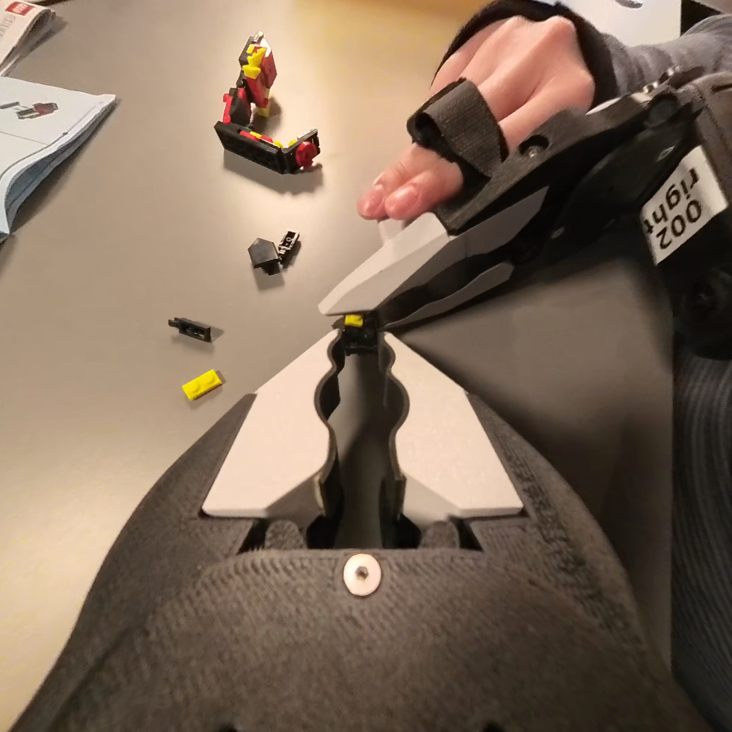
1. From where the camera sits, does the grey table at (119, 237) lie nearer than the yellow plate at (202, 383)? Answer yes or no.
no
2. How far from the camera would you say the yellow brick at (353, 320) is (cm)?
approximately 14.7 centimetres
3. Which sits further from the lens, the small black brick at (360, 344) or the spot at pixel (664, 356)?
the spot at pixel (664, 356)
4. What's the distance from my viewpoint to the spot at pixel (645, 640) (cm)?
approximately 4.7 centimetres
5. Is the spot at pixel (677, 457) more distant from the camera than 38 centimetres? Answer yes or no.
no
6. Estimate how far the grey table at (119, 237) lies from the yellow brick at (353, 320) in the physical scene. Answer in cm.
approximately 15.7 centimetres
